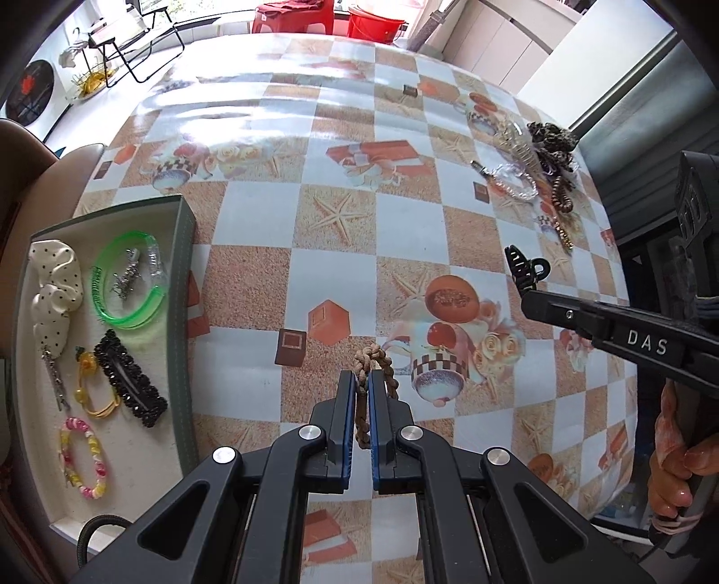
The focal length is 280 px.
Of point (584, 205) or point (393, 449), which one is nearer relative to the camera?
point (393, 449)

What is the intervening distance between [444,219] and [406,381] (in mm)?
151

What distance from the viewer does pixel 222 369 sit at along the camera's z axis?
0.17 m

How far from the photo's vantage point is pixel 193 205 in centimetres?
19.7

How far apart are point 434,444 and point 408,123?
0.33 meters

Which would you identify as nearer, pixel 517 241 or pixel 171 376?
pixel 171 376

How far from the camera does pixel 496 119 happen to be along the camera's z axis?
318mm

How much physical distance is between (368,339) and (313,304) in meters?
0.05

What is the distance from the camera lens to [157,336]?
164 mm

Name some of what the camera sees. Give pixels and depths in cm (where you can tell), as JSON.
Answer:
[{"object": "brown braided bracelet", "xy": [375, 360]}, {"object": "green bangle", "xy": [130, 285]}, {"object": "pink-yellow bracelet", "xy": [83, 458]}, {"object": "green-walled tray", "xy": [182, 315], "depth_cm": 16.6}, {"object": "white dotted scrunchie", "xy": [56, 288]}, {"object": "black clip", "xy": [130, 380], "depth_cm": 14.2}]

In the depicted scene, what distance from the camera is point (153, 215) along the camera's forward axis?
0.540 ft

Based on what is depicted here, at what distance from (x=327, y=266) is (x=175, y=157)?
202mm

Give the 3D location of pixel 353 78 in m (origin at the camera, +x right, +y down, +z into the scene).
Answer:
(-0.012, -0.299, 0.273)

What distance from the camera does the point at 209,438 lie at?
0.526 ft

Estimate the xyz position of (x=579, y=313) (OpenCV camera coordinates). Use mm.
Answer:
(118, 3, 117)

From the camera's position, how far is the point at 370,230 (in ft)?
0.74

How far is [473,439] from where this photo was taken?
20.2 cm

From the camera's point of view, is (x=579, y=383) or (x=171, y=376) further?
(x=579, y=383)
